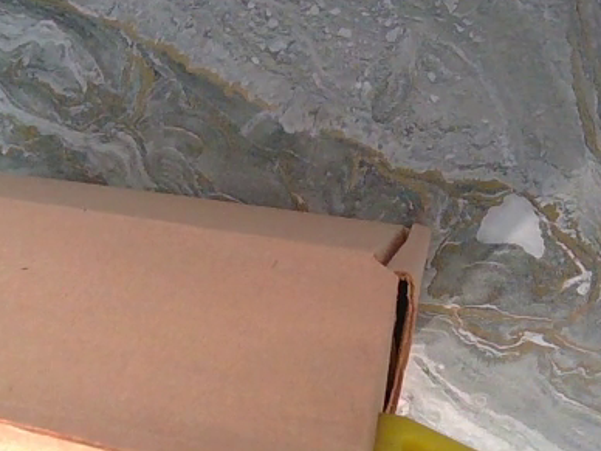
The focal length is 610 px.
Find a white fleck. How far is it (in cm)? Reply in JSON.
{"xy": [511, 223], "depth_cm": 19.2}
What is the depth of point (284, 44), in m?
0.200
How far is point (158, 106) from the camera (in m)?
0.209
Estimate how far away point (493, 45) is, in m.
0.189
